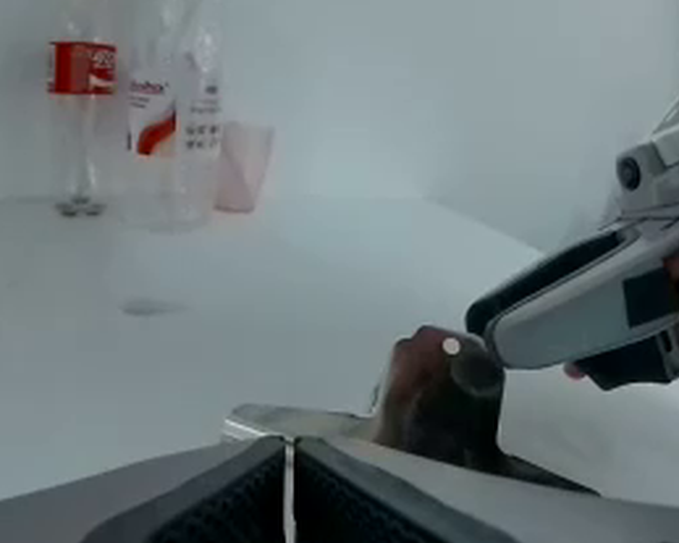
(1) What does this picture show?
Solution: It shows a white tabletop with clear bottles and a pinkish cup at the back, a shiny metallic object in front, and a grey and black robotic gripper coming in from the right.
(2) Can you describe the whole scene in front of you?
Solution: I see a white surface with white walls behind it, and clear plastic bottles with red and white labels standing beside a pinkish translucent cup at the back left. In the foreground, a shiny metallic object with a dark, reflective raised part lies near the dark tips of a gripper. Another grey and black robotic gripper reaches in from the right.
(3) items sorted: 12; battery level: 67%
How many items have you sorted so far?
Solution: I have sorted 12 items so far.
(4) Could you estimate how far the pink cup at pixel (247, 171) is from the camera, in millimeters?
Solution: 437 millimetres.
